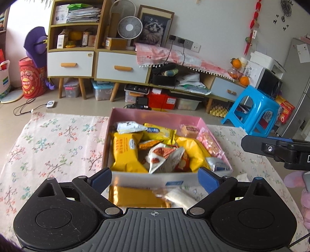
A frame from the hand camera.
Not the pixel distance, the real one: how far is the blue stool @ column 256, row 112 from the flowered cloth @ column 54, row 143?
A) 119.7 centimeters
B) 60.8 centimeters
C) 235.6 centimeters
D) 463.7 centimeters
A)

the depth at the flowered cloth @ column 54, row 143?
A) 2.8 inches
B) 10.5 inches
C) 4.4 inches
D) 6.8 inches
B)

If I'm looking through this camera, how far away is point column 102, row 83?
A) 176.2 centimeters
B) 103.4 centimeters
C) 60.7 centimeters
B)

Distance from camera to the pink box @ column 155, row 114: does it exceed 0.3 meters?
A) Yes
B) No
A)

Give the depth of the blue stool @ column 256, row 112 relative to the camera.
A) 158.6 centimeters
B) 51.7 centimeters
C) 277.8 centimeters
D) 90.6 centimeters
D)

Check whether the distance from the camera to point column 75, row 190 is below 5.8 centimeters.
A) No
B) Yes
A)

